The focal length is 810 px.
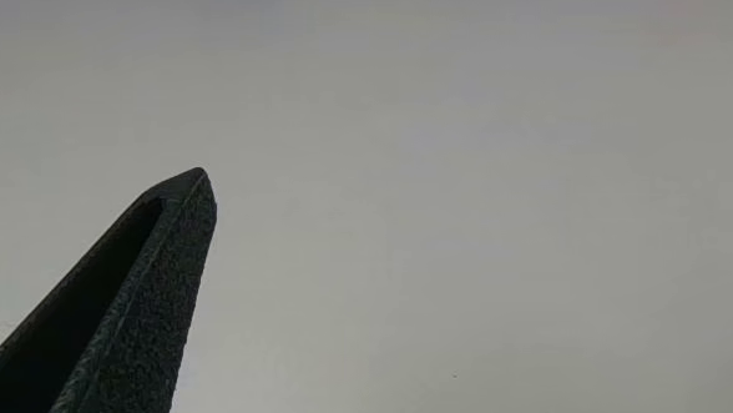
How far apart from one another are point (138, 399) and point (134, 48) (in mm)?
369

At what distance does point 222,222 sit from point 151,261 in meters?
0.226

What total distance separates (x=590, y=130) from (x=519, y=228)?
71 millimetres

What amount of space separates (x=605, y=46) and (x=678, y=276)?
160 millimetres

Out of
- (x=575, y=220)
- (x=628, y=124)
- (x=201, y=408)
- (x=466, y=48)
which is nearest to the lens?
(x=201, y=408)

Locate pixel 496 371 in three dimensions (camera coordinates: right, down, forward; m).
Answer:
(0.042, 0.053, 0.255)

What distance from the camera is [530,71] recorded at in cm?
38.4

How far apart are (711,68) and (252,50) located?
0.230 m

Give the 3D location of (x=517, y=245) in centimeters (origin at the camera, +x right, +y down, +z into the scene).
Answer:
(5.7, 1.4, 29.7)

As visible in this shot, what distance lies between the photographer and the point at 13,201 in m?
0.348

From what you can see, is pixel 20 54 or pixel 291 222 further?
pixel 20 54

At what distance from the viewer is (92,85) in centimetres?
41.2

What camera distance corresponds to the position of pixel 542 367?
0.835 feet

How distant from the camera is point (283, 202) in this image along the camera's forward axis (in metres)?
0.329

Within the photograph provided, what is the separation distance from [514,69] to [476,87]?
2.4 cm

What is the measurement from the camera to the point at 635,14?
1.369ft

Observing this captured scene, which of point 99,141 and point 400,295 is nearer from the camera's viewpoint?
point 400,295

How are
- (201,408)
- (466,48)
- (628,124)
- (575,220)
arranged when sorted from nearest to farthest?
(201,408)
(575,220)
(628,124)
(466,48)

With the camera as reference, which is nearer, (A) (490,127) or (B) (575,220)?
(B) (575,220)

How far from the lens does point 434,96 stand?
37.6 cm

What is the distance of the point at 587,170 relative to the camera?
324mm

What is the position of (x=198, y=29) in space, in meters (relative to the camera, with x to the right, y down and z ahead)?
(-0.088, -0.095, 0.446)

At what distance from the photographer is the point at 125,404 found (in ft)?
0.300
